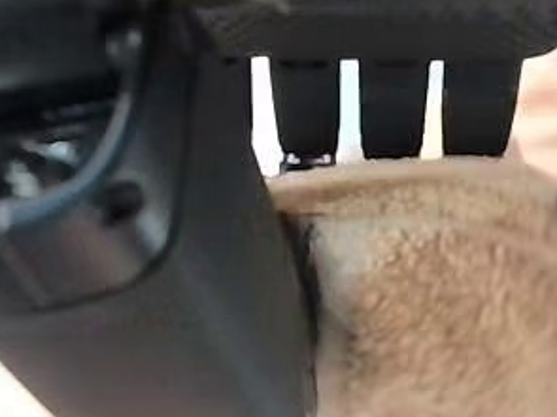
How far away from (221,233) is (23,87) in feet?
0.088

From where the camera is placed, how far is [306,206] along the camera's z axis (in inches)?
3.87

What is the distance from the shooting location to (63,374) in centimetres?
7.6

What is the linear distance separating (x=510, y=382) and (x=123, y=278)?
2.72 inches

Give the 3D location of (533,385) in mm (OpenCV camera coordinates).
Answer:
(45, 32, 97)

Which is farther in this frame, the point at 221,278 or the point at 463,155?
the point at 463,155

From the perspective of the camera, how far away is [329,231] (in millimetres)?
98

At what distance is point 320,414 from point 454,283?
3.4 centimetres

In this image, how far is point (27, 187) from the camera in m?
0.064

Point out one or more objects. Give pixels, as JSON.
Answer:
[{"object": "cloth", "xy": [478, 312]}]

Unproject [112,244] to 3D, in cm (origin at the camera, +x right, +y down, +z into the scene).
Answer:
(-1.8, 0.4, 6.3)

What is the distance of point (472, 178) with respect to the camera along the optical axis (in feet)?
0.315

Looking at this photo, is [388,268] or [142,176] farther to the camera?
[388,268]

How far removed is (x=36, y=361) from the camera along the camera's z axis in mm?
74

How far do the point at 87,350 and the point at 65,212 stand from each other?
0.021 m

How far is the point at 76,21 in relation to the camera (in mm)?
60

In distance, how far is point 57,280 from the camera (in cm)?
6.5

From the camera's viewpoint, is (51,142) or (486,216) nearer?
(51,142)
